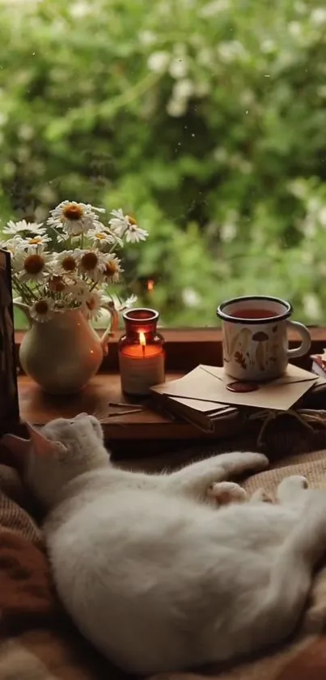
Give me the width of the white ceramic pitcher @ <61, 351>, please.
I'd estimate 12.0 cm.

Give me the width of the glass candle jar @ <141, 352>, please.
I'd estimate 5.1 cm.

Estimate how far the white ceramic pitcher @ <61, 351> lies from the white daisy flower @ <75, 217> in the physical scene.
I'd say 15.2 cm.

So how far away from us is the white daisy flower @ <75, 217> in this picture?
150.5 cm, roughly.

